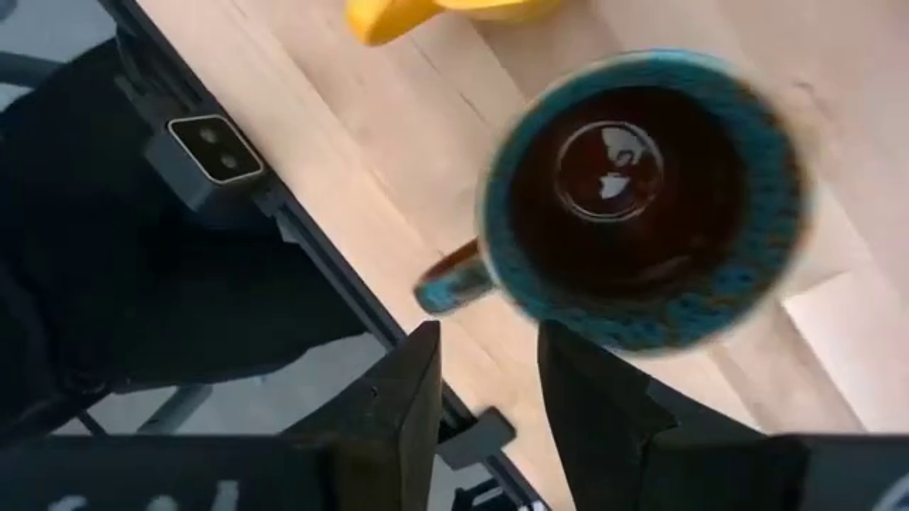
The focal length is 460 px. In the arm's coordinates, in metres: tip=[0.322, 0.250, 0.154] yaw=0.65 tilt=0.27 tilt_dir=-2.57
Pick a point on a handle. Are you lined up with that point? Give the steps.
Handle: pixel (456, 281)
Going straight down, the gripper lands at: (531, 242)
Offset right in the image ≈ -0.025 m
Offset up in the image ≈ -0.012 m
Image right, in the arm's axes = (cos(yaw), sin(yaw)) = (cos(0.65), sin(0.65)) = (0.796, 0.605)
Image up, in the arm's axes = (-sin(yaw), cos(yaw)) = (-0.605, 0.796)
Move = offset right × image right + offset up × image up = -0.025 × (0.796, 0.605) + (-0.012) × (-0.605, 0.796) = (-0.013, -0.025) m
Target = tip + move = (0.322, 0.250) + (-0.013, -0.025) = (0.309, 0.225) m
Length of the move = √((-0.013)² + (-0.025)²) = 0.028 m
Lined up (within 0.02 m)? 0.028 ≥ 0.02, so no
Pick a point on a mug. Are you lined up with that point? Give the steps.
Mug: pixel (642, 203)
Going straight down, the gripper lands at: (531, 242)
Offset right in the image ≈ 0.050 m
Offset up in the image ≈ 0.002 m
Image right, in the arm's axes = (cos(yaw), sin(yaw)) = (cos(0.65), sin(0.65)) = (0.796, 0.605)
Image up, in the arm's axes = (-sin(yaw), cos(yaw)) = (-0.605, 0.796)
Move = offset right × image right + offset up × image up = 0.050 × (0.796, 0.605) + 0.002 × (-0.605, 0.796) = (0.039, 0.032) m
Target = tip + move = (0.322, 0.250) + (0.039, 0.032) = (0.361, 0.282) m
Length of the move = √(0.039² + 0.032²) = 0.050 m
Lined up (within 0.02 m)? 0.050 ≥ 0.02, so no
